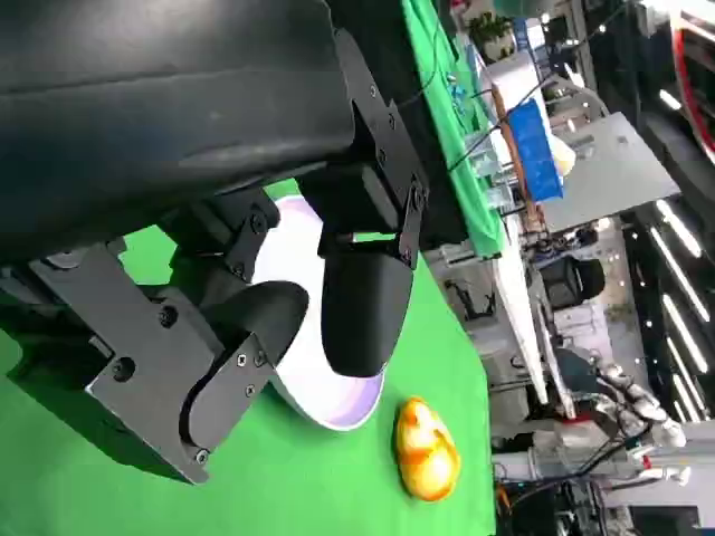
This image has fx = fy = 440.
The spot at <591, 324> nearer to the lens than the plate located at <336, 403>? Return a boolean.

False

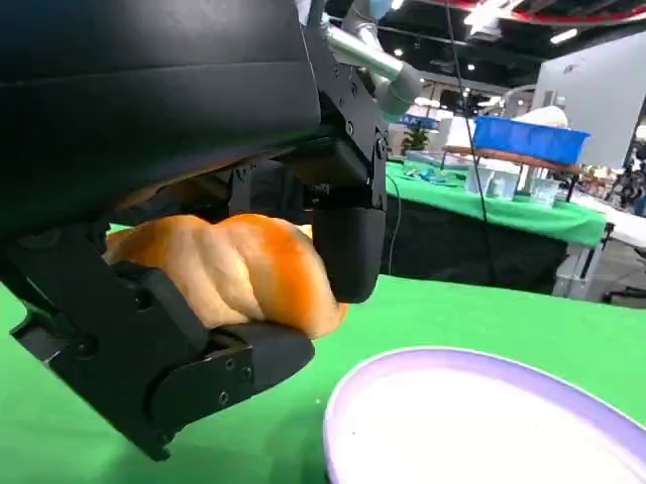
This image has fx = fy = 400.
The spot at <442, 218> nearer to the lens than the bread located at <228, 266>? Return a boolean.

False

